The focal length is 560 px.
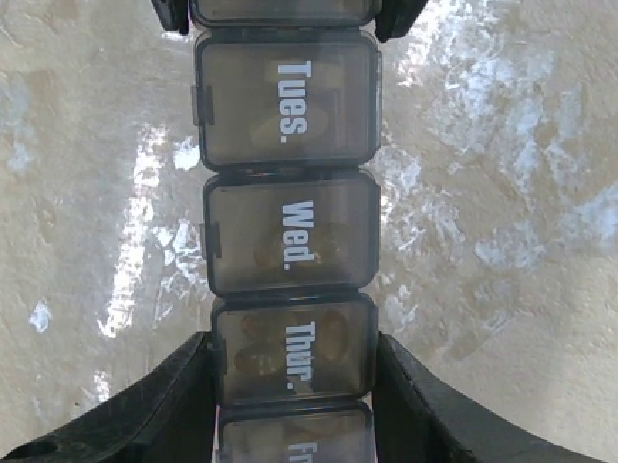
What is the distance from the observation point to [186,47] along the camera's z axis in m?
0.17

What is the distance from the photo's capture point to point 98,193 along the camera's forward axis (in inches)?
6.79

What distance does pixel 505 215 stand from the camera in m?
0.18

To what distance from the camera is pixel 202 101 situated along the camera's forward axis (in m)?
0.12

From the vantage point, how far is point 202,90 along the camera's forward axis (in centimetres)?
11.7

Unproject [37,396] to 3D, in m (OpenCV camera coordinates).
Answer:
(-0.088, 0.054, 0.175)

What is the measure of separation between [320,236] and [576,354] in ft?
0.35

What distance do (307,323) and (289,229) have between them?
0.074ft

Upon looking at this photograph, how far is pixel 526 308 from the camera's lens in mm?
178

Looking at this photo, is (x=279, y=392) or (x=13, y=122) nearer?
(x=279, y=392)

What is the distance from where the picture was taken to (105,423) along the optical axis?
0.272 feet

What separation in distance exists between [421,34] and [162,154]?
8.6 cm

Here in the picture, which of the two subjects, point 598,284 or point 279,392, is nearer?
point 279,392

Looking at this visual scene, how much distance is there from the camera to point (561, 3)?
6.84 inches

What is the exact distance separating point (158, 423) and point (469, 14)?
148 millimetres

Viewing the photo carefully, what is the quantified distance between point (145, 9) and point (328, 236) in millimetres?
96

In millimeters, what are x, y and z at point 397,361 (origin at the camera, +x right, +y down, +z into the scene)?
(19, 28, 119)

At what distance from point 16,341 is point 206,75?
11.4cm

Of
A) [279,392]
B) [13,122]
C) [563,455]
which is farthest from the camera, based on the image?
[13,122]

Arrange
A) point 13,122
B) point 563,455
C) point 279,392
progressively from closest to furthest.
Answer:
point 563,455 < point 279,392 < point 13,122

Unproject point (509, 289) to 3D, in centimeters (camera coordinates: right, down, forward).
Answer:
(6.4, 1.8, 17.8)

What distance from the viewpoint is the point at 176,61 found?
171 millimetres

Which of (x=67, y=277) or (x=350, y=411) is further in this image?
(x=67, y=277)
